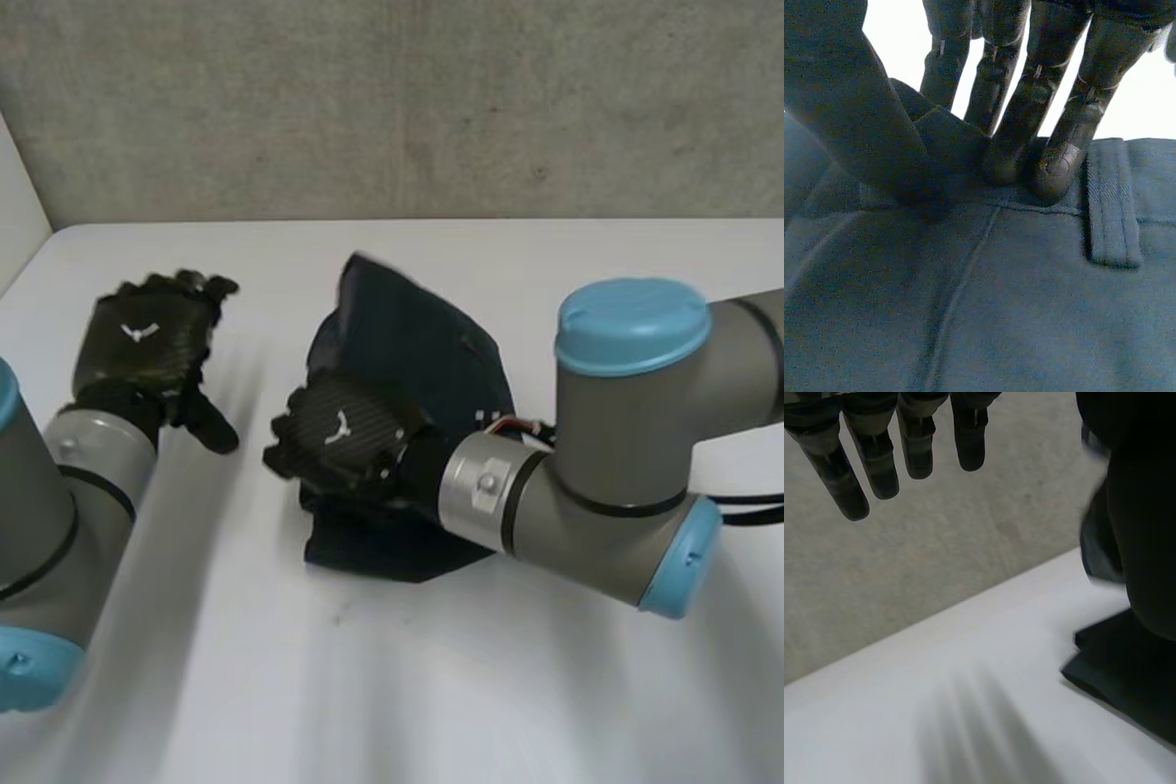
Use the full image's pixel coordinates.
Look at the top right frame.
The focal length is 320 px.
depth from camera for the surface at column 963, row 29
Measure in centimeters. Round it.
15 centimeters.
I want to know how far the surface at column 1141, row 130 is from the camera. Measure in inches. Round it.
29 inches.
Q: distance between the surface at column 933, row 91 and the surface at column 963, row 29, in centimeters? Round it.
3 centimeters.
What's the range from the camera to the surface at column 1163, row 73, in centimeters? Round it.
68 centimeters.
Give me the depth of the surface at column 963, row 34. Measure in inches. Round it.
6 inches.
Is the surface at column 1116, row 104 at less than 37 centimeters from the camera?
No.
